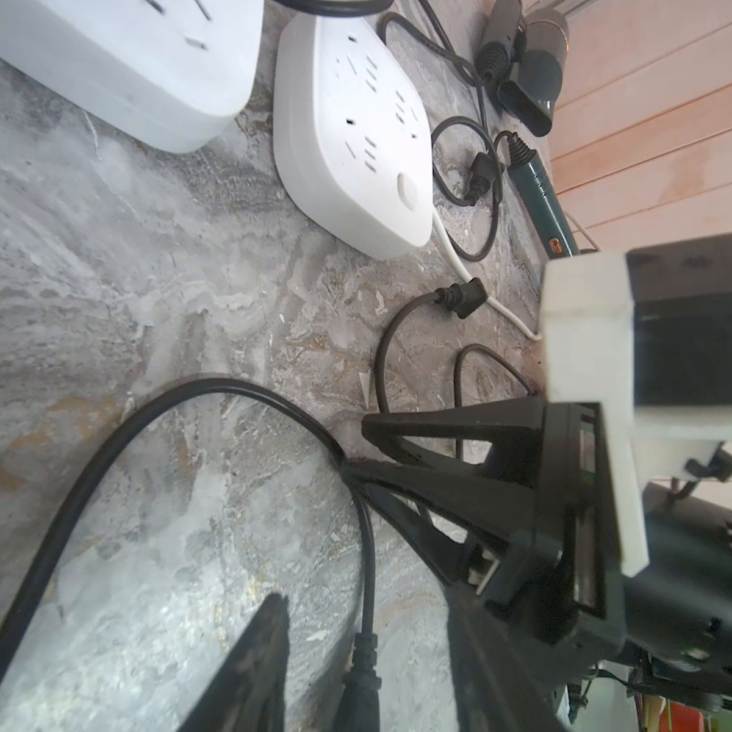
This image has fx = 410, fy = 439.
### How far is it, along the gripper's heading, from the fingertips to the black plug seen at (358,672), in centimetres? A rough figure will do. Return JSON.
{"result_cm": 4}

